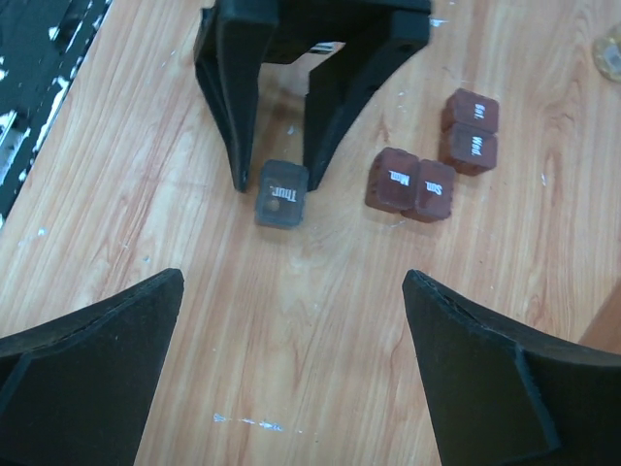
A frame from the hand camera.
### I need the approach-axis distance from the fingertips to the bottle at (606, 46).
Around 28.9 centimeters.

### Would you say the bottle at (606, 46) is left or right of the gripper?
Right.

